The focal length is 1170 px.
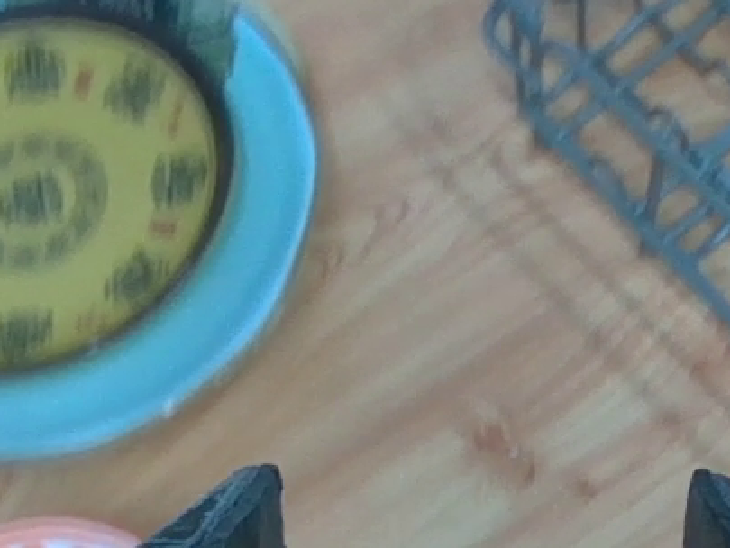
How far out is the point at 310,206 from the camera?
15.74 inches

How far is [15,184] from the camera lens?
43.5 centimetres

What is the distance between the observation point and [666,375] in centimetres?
39.7

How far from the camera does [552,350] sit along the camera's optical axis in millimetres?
407

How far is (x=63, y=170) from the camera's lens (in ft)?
1.427

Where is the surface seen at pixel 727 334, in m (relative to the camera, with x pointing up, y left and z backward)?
(-0.021, -0.127, -0.400)

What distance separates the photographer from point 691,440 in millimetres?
386

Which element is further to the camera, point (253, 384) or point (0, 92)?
point (0, 92)

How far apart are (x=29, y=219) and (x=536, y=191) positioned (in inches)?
7.12

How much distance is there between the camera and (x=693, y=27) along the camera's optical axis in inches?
17.40

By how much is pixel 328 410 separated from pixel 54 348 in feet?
0.305

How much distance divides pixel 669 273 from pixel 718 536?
30.0cm

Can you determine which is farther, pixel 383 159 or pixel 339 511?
pixel 383 159

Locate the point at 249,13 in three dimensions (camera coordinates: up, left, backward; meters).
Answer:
(0.095, 0.041, -0.445)

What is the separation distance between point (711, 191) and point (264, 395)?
169mm

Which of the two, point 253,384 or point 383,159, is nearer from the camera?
point 253,384

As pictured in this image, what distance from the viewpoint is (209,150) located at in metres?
0.424

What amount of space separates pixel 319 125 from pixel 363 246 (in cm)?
5.4

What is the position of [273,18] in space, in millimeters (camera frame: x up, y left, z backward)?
(101, 35, -481)

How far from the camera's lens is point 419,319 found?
41.9cm

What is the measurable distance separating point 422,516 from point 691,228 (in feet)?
0.465
